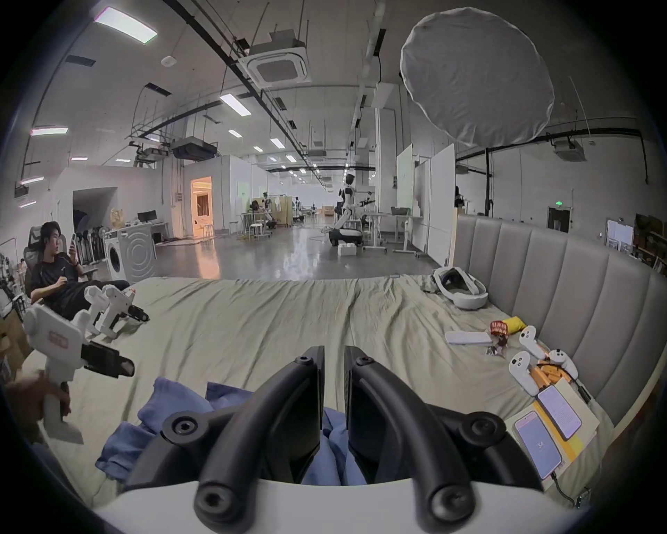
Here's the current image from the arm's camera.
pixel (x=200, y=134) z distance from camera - 4.73 meters
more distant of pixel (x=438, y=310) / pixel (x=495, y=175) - pixel (x=495, y=175)
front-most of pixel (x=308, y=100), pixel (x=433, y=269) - pixel (x=433, y=269)
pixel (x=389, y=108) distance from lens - 4.62 meters
